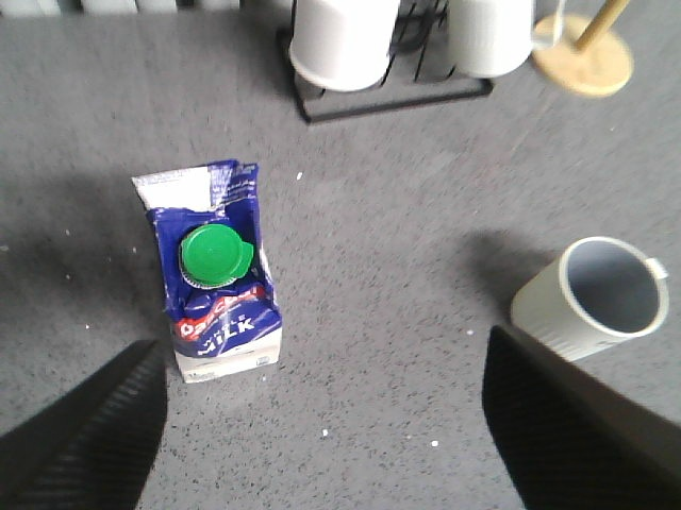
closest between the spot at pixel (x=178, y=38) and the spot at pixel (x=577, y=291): The spot at pixel (x=577, y=291).
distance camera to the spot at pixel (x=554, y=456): 3.2 inches.
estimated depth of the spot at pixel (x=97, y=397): 3.2 inches.
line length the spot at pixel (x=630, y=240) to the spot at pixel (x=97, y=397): 22.3 inches.
